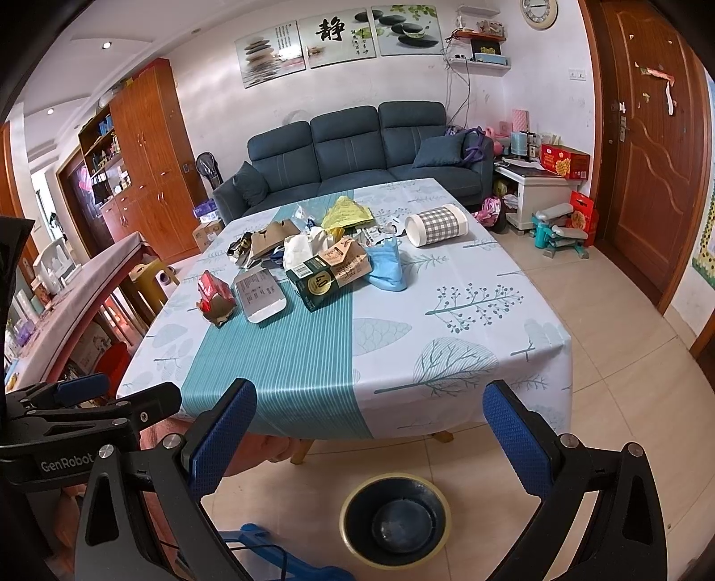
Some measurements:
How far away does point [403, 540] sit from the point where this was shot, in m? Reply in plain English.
I'd say 0.55 meters.
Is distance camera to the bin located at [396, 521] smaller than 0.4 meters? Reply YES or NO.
NO
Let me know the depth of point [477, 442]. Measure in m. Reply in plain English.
Roughly 0.79 meters from the viewpoint.
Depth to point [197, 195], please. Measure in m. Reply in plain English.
Somewhere near 2.15 meters.
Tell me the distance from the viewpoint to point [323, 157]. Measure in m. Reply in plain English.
1.98 meters.
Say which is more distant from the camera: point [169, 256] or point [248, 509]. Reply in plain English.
Point [169, 256], I'd say.
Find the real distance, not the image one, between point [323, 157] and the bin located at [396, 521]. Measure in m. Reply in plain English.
About 2.34 meters.
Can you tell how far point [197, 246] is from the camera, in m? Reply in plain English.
Point [197, 246] sits about 2.35 meters away.
